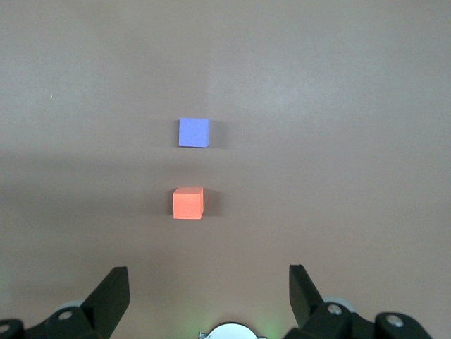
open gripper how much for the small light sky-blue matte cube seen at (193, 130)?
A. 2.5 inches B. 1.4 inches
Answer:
A.
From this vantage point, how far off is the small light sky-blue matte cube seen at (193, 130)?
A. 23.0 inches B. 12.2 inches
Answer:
A.
